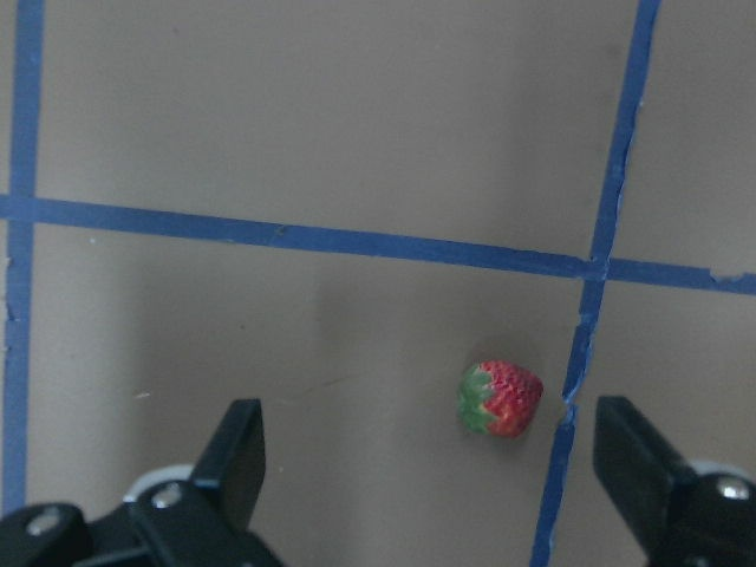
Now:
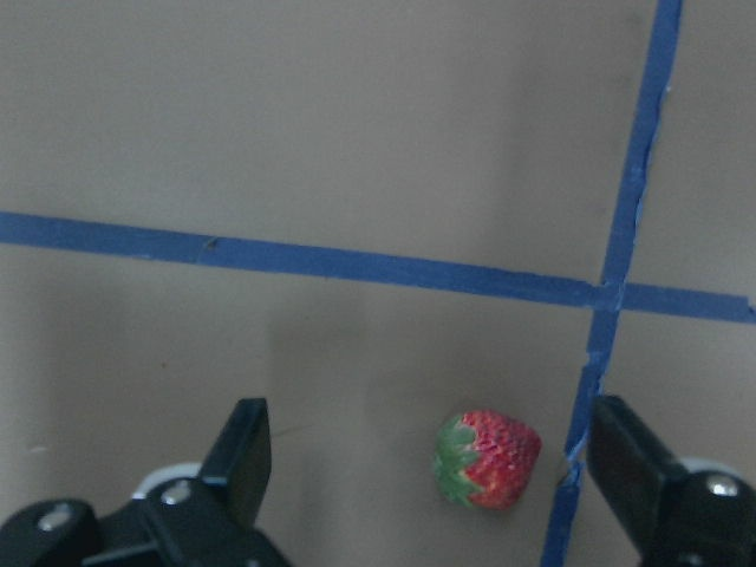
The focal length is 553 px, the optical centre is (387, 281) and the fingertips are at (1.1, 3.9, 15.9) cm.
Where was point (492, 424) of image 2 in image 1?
[504, 369]
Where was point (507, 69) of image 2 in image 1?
[513, 90]
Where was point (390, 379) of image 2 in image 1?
[421, 336]
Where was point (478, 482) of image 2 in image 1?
[494, 413]
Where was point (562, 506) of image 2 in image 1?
[561, 440]
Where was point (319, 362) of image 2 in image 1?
[364, 324]
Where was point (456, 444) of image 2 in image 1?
[476, 385]
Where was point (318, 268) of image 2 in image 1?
[364, 249]
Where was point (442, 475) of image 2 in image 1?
[465, 410]
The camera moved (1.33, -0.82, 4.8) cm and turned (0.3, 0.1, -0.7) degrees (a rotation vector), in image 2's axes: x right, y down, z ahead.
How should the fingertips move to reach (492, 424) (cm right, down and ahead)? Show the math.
In image 1: (504, 369)
Lens distortion: small
With the camera's turn undone = (504, 369) rotated by (-0.3, -0.1, 0.7) degrees = (502, 373)
Disparity in y = 373 − 424 = -51 px
Pixels from centre = 373 − 281 = 92 px
Depth = (focal length × move down − pixels from centre × move ahead) ÷ disparity = (553 × (-0.82) − 92 × 4.8) ÷ (-51) = (-453.46 − 441.6) ÷ (-51) = -895.06 ÷ (-51) = 17.6 cm
Right of the camera = (x − centre x) × depth ÷ focal length = (492 − 387) × 17.6 ÷ 553 = 3.3 cm
Down from the camera = (y − centre y) × depth ÷ focal length = (424 − 281) × 17.6 ÷ 553 = 4.6 cm
From the fingertips = (right, down, depth) − fingertips = (3.3, 4.6, 17.6) − (1.1, 3.9, 15.9) = (2.2, 0.7, 1.7) cm
Would the fingertips close on that exact spot? maybe
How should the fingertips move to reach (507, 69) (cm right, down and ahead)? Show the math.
In image 1: (513, 90)
Lens distortion: small
With the camera's turn undone = (513, 90) rotated by (-0.3, -0.1, 0.7) degrees = (514, 95)
Disparity in y = 95 − 69 = 26 px
Pixels from centre = 95 − 281 = -186 px
Depth = (focal length × move down − pixels from centre × move ahead) ÷ disparity = (553 × (-0.82) − (-186) × 4.8) ÷ 26 = (-453.46 − (-892.8)) ÷ 26 = 439.34 ÷ 26 = 16.9 cm
Right of the camera = (x − centre x) × depth ÷ focal length = (507 − 387) × 16.9 ÷ 553 = 3.7 cm
Down from the camera = (y − centre y) × depth ÷ focal length = (69 − 281) × 16.9 ÷ 553 = -6.5 cm
From the fingertips = (right, down, depth) − fingertips = (3.7, -6.5, 16.9) − (1.1, 3.9, 15.9) = (2.6, -10.4, 1.0) cm
Would the fingertips close on that exact spot? no
